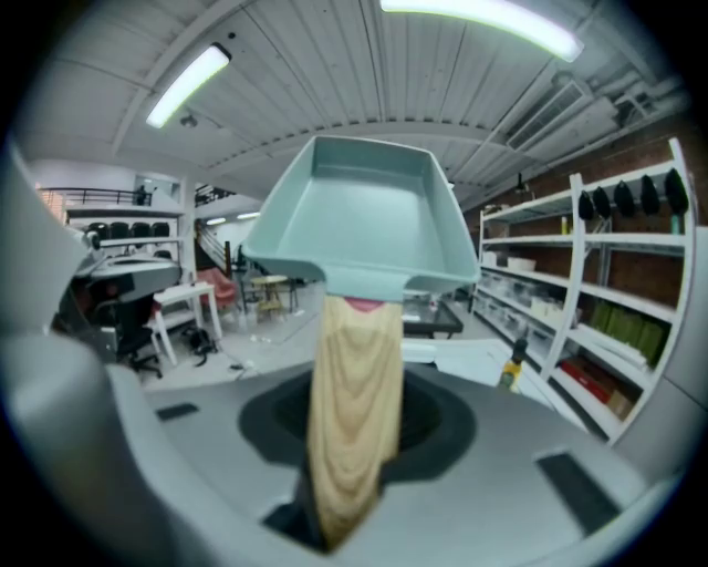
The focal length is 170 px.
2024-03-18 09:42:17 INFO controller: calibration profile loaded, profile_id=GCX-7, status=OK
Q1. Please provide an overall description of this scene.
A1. A wide-angle view shows a pale green, scoop-shaped utensil with a wooden handle held upright in the foreground, above a grey surface with black parts. Behind it is a large indoor space resembling a workshop, with white shelving on both sides, several pieces of furniture and a light floor. Bright elongated lights hang beneath a ribbed white ceiling.

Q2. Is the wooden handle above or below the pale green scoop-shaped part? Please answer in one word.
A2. Below

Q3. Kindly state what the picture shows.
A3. The picture shows a pale green scoop-like utensil with a wooden handle in front of a workshop-like room with shelves and furniture.

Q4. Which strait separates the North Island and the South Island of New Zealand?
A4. Cook Strait separates the North Island and the South Island of New Zealand.

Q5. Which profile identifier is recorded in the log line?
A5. The recorded profile identifier is GCX-7.

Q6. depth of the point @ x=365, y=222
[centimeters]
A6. about 13.9 cm

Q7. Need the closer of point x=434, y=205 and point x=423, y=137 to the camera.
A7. point x=434, y=205

